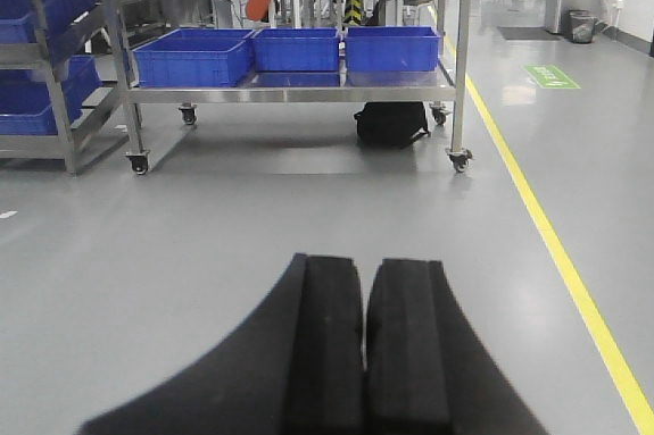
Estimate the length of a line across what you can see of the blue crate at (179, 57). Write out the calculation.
Physical size ≈ 50.9 cm
Edges: (137, 57), (251, 57)
Size in the image = 251 - 137 = 114 px
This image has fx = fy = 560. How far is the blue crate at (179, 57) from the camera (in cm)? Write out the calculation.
Distance = focal length * physical size / size in the image = 560 * 50.9 / 114 = 250.0 cm
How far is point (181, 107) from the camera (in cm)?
307.5
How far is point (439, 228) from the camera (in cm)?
201.0
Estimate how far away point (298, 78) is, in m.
2.530
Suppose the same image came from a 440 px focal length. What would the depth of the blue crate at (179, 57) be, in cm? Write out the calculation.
Distance = focal length * physical size / size in the image = 440 * 50.9 / 114 = 196.5 cm
